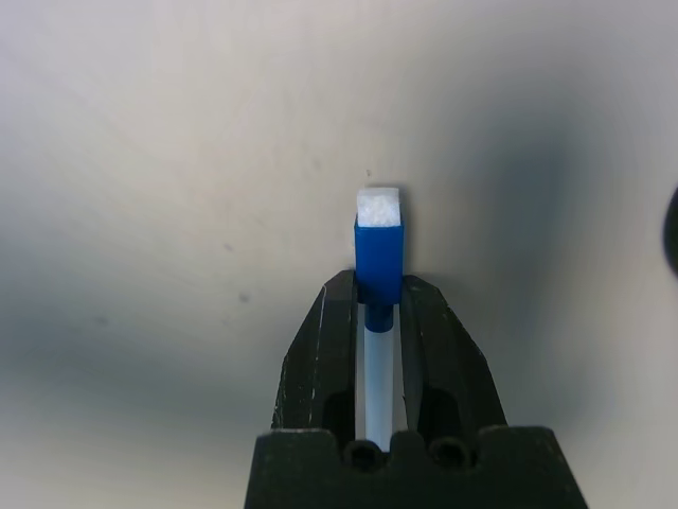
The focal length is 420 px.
> Not the pixel distance, the real one: how far is the blue-capped white pen seen at (x=379, y=249) from the surface at (x=361, y=299) (cm)?
1.7cm
> What's the z-distance of the blue-capped white pen seen at (x=379, y=249) from the camera?
A. 19.3cm
B. 11.1cm
C. 6.4cm
B.
> am i right that the surface at (x=361, y=299) is further from camera than the surface at (x=55, y=439)
A. Yes
B. No
B.
> I need to know: is the surface at (x=405, y=229) over 20cm from the camera?
A. No
B. Yes
A.
> Find the difference in distance from the camera, the surface at (x=612, y=298) versus the surface at (x=158, y=28).
A. 2.7cm
B. 5.2cm
A.
